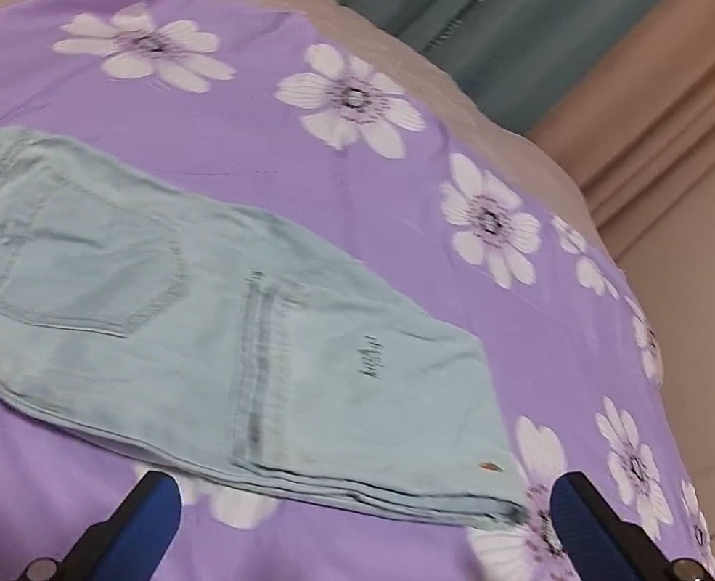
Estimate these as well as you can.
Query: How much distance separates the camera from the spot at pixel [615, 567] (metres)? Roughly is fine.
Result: 0.07
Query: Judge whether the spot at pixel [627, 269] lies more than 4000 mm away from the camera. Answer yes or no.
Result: no
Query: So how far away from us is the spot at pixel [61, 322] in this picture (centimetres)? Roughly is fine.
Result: 18
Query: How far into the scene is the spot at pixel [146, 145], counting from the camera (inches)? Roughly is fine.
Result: 13
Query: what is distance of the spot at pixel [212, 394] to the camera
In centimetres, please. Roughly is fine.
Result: 22
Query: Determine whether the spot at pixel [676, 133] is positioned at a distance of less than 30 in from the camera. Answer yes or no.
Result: no
